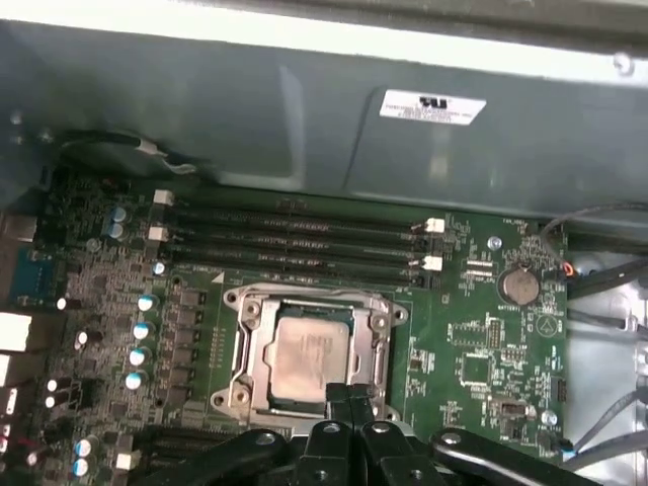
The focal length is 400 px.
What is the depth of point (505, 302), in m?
0.228
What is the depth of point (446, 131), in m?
0.140
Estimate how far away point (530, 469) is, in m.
0.094
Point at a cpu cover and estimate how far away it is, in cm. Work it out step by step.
Position in the image: (380, 339)
Edges: (235, 349), (388, 368)
Apparent size = sqrt((388 - 235)^2 + (368 - 349)^2) = 154 px
Real size ≈ 8.3 cm
Distance from the camera = focal length * real size / apparent size = 400 * 8.3 / 154 = 21.6 cm
